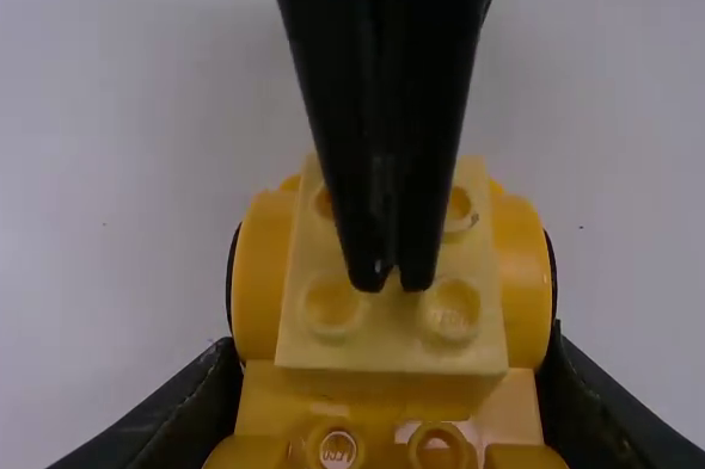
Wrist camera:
Measured from the fingertips, the pale yellow block at column 390, row 319 is 31 mm away.
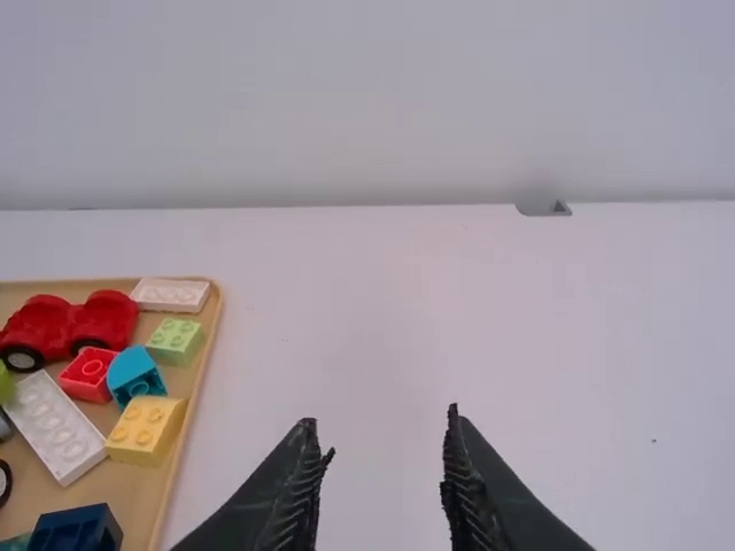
Measured from the fingertips, the yellow block at column 145, row 429 is 249 mm away.
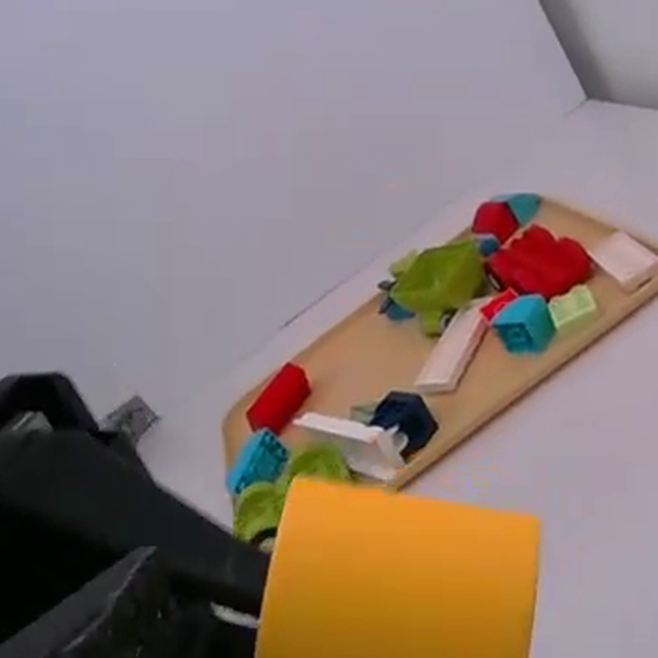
Measured from the fingertips, the yellow block at column 396, row 599 is 11 mm away.
